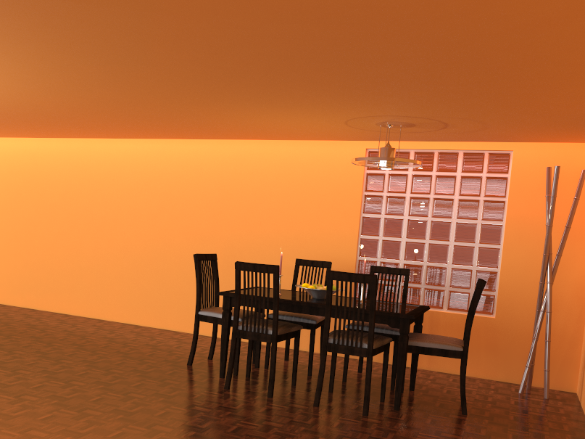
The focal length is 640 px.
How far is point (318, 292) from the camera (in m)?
4.259
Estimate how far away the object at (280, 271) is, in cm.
432.2
